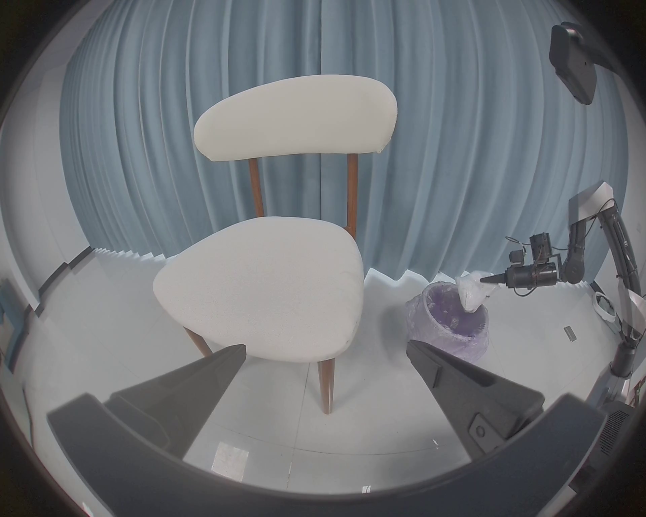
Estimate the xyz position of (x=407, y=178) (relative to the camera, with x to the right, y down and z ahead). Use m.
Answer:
(0.333, -0.310, 0.600)

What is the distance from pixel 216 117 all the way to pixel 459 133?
79.9 cm

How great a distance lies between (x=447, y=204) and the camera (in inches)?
24.47

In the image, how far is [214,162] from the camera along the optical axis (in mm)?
670

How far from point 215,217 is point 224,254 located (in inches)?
24.53

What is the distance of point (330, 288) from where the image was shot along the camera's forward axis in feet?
0.845

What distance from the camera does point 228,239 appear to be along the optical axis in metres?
0.378

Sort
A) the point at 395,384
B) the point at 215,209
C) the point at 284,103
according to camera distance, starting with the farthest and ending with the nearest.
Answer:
the point at 215,209, the point at 395,384, the point at 284,103

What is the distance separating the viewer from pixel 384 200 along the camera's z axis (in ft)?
2.360

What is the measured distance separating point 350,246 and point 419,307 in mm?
302

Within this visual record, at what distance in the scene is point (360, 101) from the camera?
0.248 metres

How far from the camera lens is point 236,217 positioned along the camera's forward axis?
2.719ft

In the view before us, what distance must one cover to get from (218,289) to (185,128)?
2.893 feet

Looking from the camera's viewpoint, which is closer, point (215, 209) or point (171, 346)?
point (171, 346)

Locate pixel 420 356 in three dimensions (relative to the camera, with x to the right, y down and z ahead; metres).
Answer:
(0.051, 0.050, 0.076)

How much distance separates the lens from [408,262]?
2.787 ft

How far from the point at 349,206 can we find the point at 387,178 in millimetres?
320

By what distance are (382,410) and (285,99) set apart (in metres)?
0.844

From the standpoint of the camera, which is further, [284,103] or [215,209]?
[215,209]

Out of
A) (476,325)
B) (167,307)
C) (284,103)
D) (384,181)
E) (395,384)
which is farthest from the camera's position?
(384,181)

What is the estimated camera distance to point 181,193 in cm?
72.4

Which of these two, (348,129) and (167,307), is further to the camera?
(348,129)

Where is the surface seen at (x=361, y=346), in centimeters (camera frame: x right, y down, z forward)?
(14.9, 32.9, 60.8)
